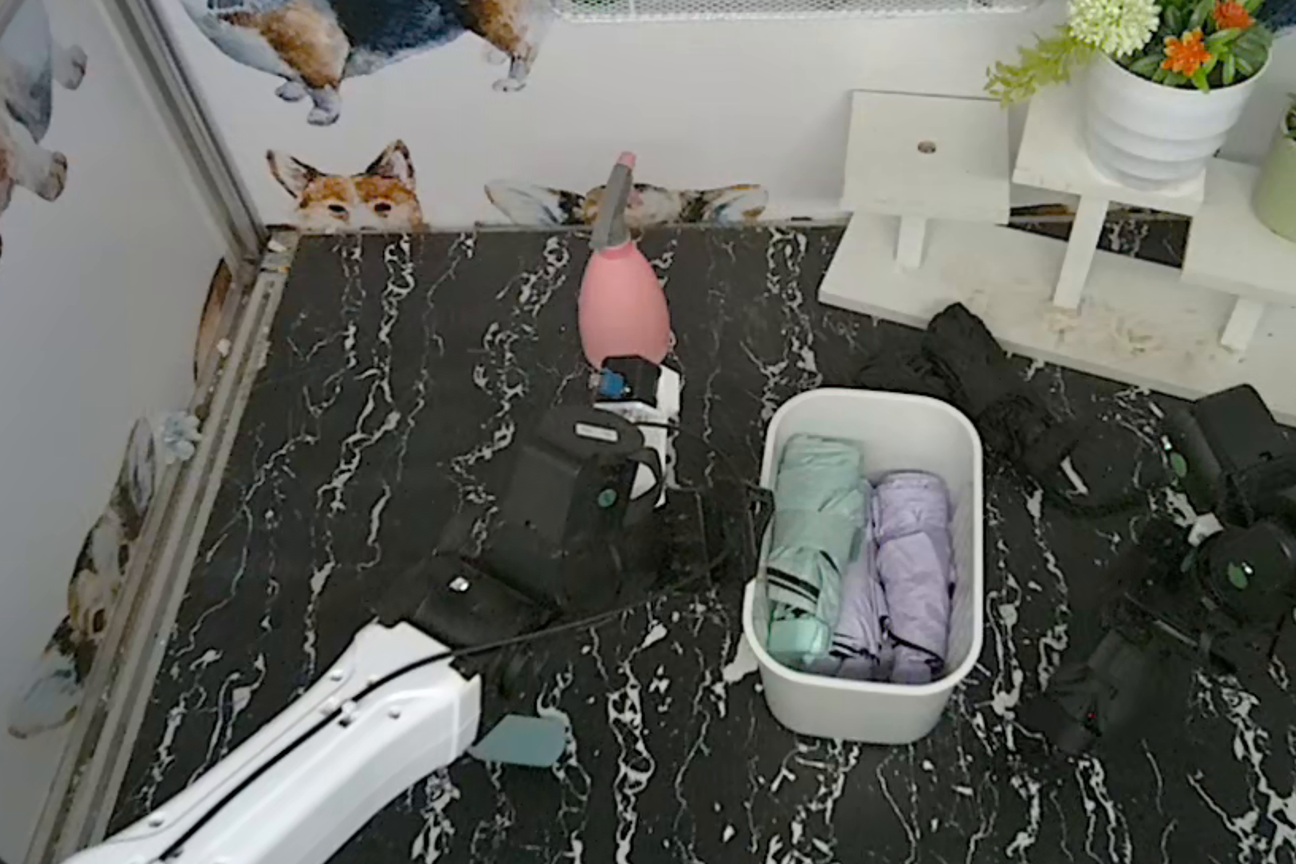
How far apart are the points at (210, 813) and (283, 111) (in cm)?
83.8
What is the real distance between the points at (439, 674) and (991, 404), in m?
0.612
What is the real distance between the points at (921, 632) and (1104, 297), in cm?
42.7
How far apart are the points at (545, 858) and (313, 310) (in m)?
0.599
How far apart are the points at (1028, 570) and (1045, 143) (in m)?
0.357
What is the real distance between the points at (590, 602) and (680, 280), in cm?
58.4
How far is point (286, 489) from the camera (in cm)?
104.4
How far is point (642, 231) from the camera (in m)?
1.256
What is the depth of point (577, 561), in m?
0.656
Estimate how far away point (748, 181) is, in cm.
125.4
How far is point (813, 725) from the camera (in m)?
0.887
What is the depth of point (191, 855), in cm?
45.1
